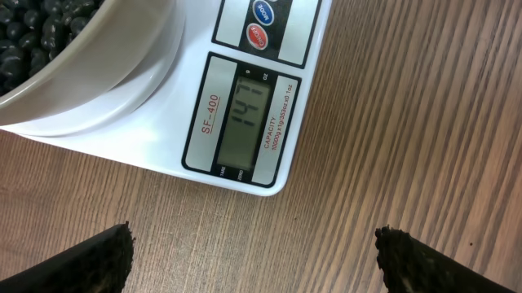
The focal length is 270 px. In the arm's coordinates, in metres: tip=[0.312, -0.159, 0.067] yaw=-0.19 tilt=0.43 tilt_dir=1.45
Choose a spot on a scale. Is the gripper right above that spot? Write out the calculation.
Scale: at (164, 138)
Spot straight below the gripper: (263, 195)
Gap right in the picture ≈ -0.057 m
Gap up in the picture ≈ 0.036 m
Picture right, in the arm's axes = (cos(yaw), sin(yaw)) = (cos(-0.19), sin(-0.19)) = (0.982, -0.189)
Picture up, in the arm's axes = (-sin(yaw), cos(yaw)) = (0.189, 0.982)
Move = gap right × picture right + gap up × picture up = -0.057 × (0.982, -0.189) + 0.036 × (0.189, 0.982) = (-0.049, 0.046) m
Goal = tip + move = (0.312, -0.159) + (-0.049, 0.046) = (0.263, -0.113) m
Distance to move = √((-0.049)² + 0.046²) = 0.067 m
Lined up (within 0.02 m)? 0.067 ≥ 0.02, so no
